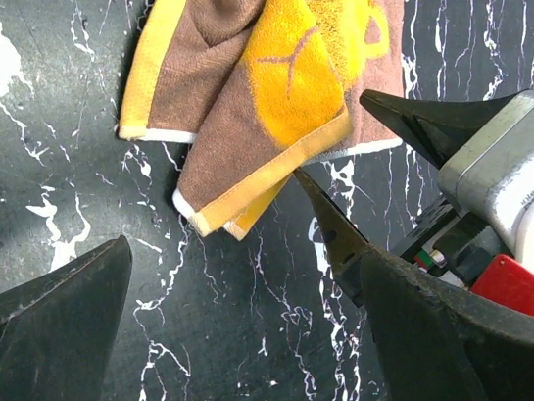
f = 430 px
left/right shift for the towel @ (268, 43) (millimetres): 12 right
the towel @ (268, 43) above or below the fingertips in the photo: above
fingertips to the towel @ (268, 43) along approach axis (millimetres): 131
